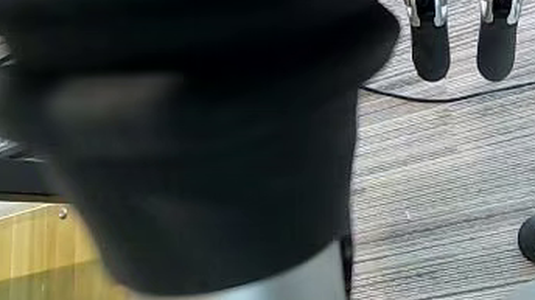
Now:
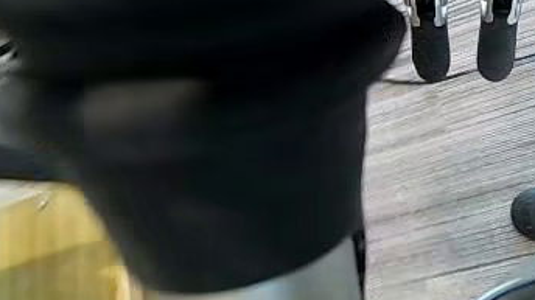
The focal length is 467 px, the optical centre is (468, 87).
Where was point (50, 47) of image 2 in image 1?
on the gripper
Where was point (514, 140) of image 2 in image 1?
[524, 163]
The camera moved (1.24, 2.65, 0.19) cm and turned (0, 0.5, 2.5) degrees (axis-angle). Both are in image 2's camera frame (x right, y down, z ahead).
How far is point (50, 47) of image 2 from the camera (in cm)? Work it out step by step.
In image 1: it moves with the camera, so can't triangulate
Estimated depth ≈ 4.2 cm
